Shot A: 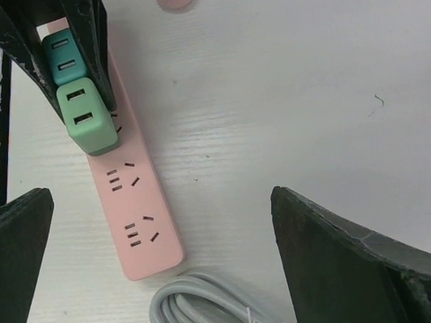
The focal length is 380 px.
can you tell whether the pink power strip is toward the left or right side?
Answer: Left
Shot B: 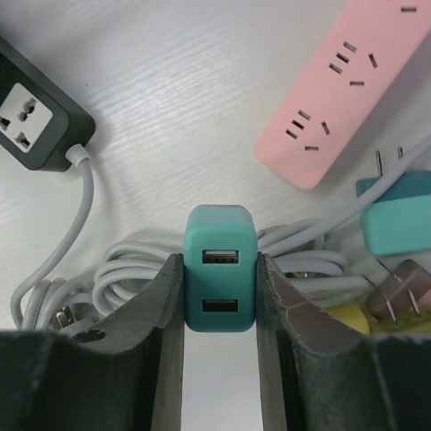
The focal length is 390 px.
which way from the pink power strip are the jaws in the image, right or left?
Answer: Left
